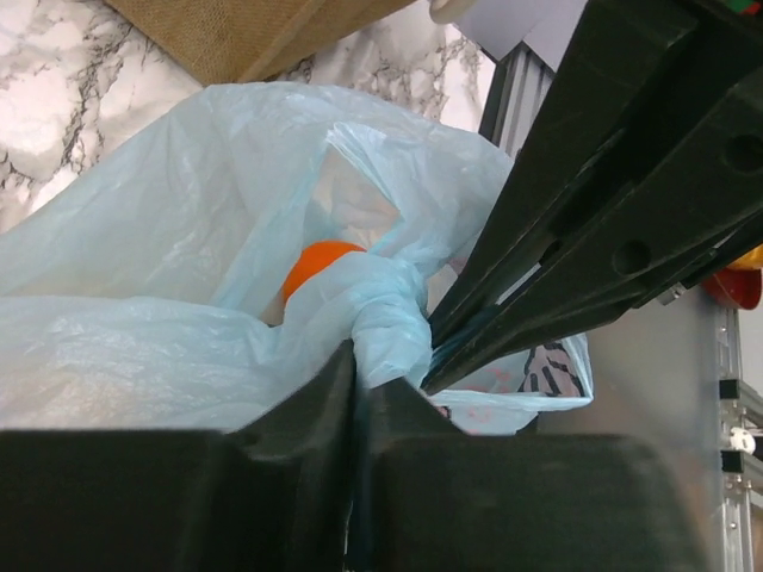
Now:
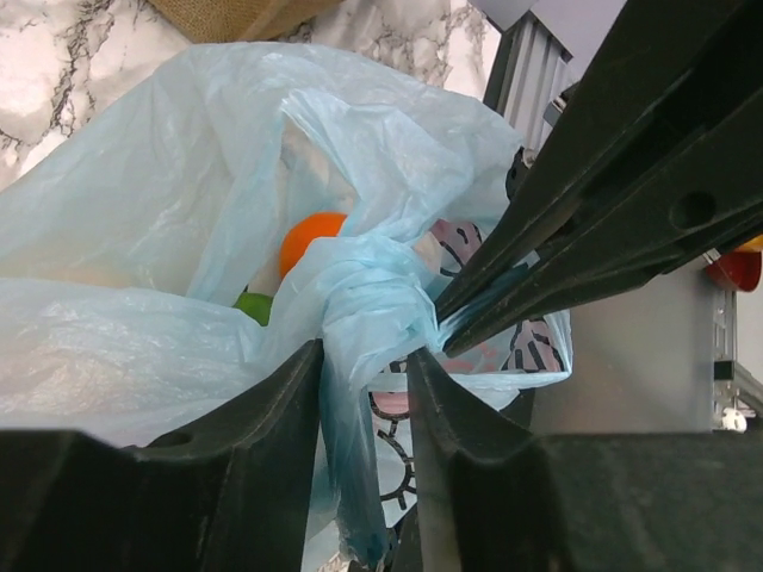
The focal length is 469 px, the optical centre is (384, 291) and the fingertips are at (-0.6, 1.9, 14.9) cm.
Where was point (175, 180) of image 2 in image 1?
[190, 213]
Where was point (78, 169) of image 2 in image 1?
[94, 202]
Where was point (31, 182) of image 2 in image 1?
[47, 216]
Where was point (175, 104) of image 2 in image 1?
[193, 140]
